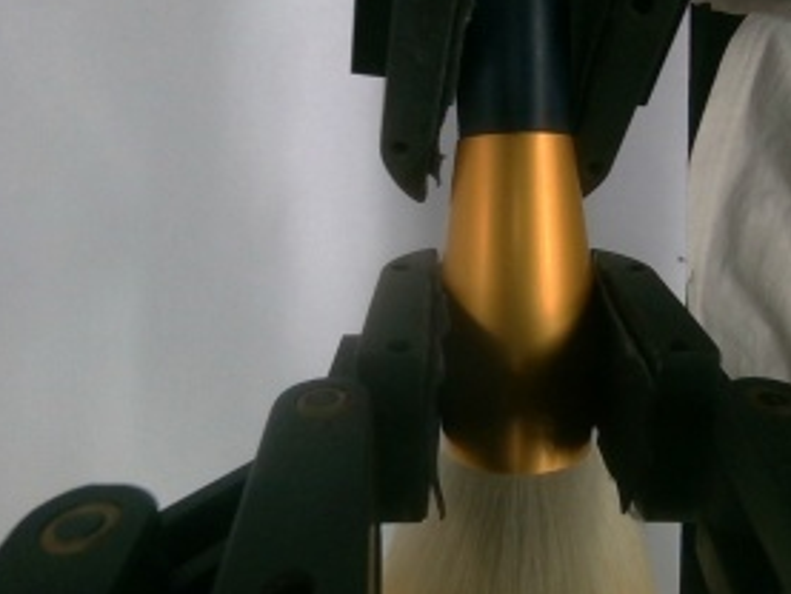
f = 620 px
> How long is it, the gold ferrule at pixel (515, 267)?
4.1 centimetres.
